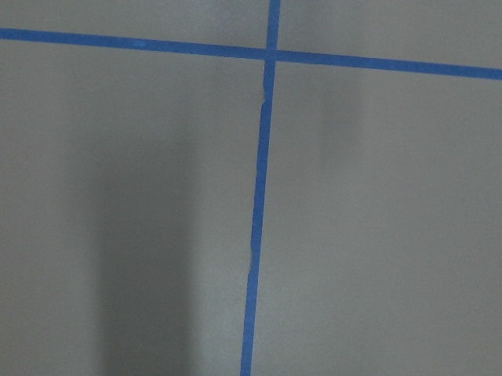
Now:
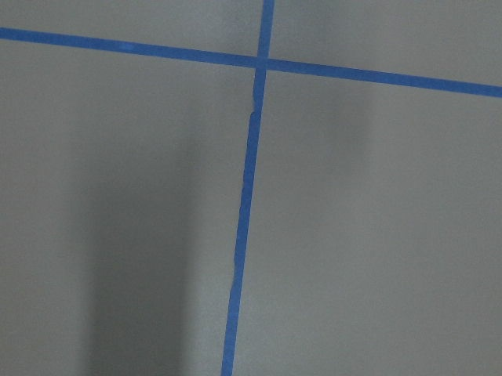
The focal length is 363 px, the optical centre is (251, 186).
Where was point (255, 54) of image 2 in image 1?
[263, 46]
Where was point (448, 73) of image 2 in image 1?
[451, 58]
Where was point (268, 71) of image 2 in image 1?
[277, 62]
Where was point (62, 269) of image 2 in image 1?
[86, 260]
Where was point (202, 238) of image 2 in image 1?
[219, 226]
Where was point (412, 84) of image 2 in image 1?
[416, 71]
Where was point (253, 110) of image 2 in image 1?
[264, 100]
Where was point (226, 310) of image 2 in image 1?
[244, 294]
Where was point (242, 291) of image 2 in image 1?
[259, 275]
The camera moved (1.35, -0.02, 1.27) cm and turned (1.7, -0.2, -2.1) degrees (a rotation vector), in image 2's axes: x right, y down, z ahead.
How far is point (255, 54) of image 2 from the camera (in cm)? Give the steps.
Same point in image 1: (263, 46)
Lens distortion: small
With the camera's turn undone = (263, 46) rotated by (-1.7, 0.2, 2.1) degrees = (269, 59)
Disparity in x = 269 - 255 = 14 px
Pixels from centre = 269 - 251 = 18 px
Depth = (focal length · move right - pixels from centre · move ahead) / disparity = (363 · 1.35 - 18 · 1.27) / 14 = (490.05 - 22.86) / 14 = 467.19 / 14 = 33.4 cm
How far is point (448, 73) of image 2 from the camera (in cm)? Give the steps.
Same point in image 1: (451, 58)
Lens distortion: small
With the camera's turn undone = (451, 58) rotated by (-1.7, 0.2, 2.1) degrees = (455, 77)
Disparity in x = 455 - 448 = 7 px, too small to triangulate
Estimated depth ≈ 33.0 cm
